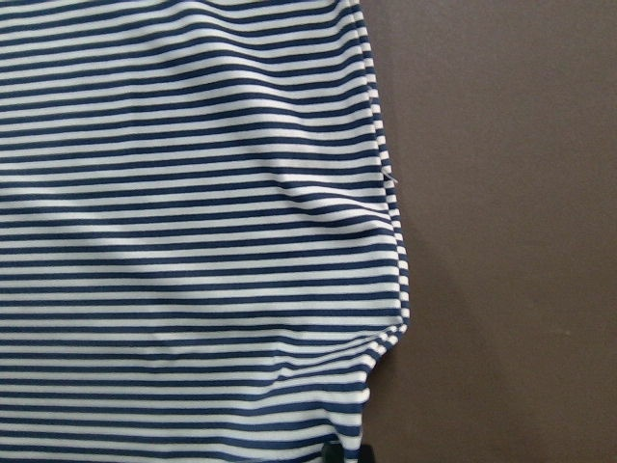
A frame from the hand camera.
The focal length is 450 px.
From where this photo was taken, how far away is point (399, 285)?
Approximately 7.2 inches.

Distance of point (95, 313) from the lens?
It's 7.9 inches away.

I'd like the distance from the camera to point (199, 429).
It's 7.3 inches away.

